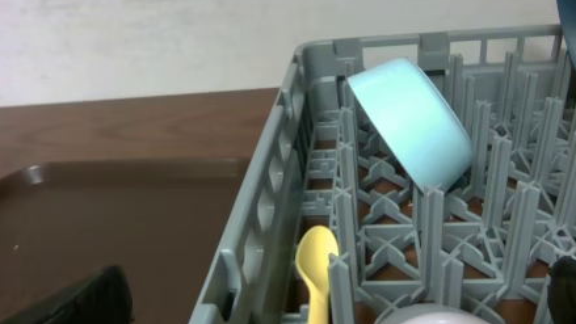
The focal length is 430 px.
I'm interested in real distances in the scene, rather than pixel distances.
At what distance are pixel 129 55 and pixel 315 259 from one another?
0.472 metres

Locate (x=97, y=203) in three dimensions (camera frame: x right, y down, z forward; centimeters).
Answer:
(-18.5, 4.1, 43.9)

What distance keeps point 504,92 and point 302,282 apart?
301 mm

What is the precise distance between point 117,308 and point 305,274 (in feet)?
0.638

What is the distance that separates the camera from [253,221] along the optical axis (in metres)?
0.244

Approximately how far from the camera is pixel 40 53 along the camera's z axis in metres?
0.643

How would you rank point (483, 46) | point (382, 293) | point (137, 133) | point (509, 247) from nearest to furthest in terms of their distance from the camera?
1. point (509, 247)
2. point (382, 293)
3. point (483, 46)
4. point (137, 133)

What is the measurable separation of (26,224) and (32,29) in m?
0.334

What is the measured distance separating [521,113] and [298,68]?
220 mm

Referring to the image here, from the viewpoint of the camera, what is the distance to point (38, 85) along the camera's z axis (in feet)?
2.209

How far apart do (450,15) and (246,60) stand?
286 mm

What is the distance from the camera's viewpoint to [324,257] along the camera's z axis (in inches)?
11.23

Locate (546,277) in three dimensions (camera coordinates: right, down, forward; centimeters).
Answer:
(17.2, 7.7, 27.0)

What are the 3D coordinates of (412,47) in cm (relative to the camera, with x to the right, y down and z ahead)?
(14.0, -12.8, 46.2)

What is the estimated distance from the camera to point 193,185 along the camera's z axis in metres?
0.441

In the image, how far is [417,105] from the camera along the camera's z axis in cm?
28.7

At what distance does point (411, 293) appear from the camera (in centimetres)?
27.8

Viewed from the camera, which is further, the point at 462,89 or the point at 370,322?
the point at 462,89

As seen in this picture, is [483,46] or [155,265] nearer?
[155,265]

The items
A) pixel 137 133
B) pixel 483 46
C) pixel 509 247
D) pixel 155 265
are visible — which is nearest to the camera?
pixel 509 247

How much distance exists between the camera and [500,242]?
0.297m

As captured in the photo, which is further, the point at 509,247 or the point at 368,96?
the point at 368,96

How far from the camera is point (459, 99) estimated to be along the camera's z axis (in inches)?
17.34
